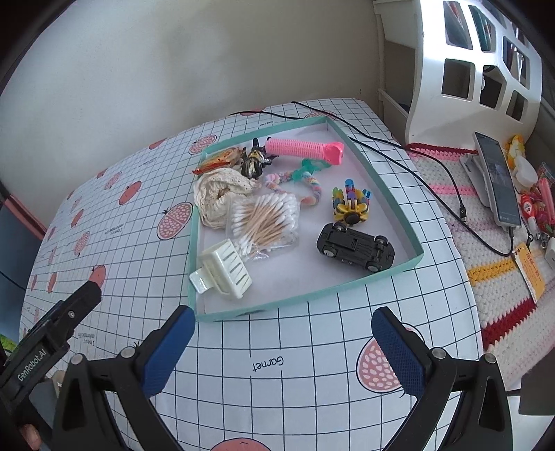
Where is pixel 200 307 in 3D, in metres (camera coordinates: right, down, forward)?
(-0.089, 0.069, 0.215)

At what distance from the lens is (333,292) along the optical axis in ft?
0.613

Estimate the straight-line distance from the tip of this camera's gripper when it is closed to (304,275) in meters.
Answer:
0.086

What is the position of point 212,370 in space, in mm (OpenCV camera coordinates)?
(-69, 126, 178)

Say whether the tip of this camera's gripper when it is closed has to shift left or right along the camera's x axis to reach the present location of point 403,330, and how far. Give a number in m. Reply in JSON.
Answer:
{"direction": "right", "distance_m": 0.053}

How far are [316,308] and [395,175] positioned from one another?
0.716ft

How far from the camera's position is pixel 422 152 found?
0.277 metres

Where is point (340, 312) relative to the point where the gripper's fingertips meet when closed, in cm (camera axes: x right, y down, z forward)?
(5.5, 2.7, 5.9)

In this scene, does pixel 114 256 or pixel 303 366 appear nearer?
pixel 303 366

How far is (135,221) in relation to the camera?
0.325 metres

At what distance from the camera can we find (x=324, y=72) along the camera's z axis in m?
0.425

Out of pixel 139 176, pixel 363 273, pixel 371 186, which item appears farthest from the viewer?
pixel 139 176

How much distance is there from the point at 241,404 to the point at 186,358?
0.077m

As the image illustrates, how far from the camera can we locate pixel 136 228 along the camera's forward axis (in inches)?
12.33

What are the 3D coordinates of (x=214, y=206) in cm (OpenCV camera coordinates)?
(-8.1, -4.6, 24.7)

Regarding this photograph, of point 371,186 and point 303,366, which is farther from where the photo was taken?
point 371,186

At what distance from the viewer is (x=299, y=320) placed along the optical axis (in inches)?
7.57

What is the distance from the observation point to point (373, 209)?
23.9 cm

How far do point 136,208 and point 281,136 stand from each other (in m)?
0.312

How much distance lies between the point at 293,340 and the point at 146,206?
346 mm

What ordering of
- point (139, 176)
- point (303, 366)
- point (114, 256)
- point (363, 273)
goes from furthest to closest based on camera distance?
point (139, 176)
point (114, 256)
point (363, 273)
point (303, 366)

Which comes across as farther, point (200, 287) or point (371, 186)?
point (371, 186)

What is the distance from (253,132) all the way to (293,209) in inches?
8.16

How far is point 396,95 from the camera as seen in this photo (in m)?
0.425

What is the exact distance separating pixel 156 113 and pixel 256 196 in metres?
0.566

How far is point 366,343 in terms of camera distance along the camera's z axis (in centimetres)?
16.8

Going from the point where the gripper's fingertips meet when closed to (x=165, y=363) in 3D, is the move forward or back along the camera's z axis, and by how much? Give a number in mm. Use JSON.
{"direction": "back", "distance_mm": 60}
